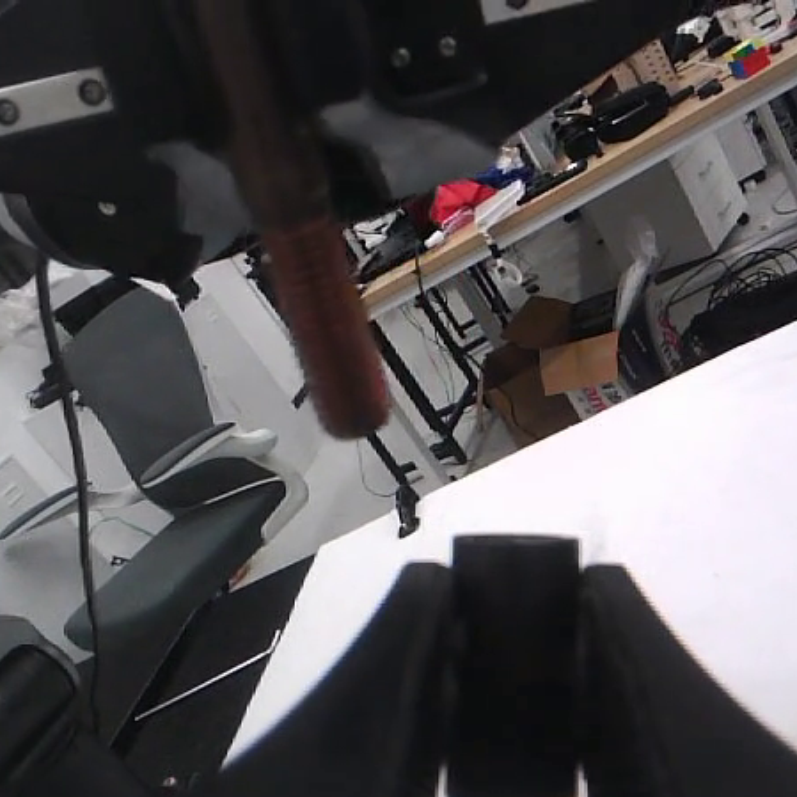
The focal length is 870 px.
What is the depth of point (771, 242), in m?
3.078
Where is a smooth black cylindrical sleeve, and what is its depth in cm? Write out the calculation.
Pixel: (513, 682)
Opposite edges: (455, 674), (577, 676)
Size in the image = sqrt((577 - 455)^2 + (676 - 674)^2) = 122 px
Real size ≈ 1.5 cm
Distance from the camera = focal length * real size / size in the image = 870 * 1.5 / 122 = 10.7 cm
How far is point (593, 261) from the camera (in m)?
3.572
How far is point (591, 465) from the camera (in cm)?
70.2
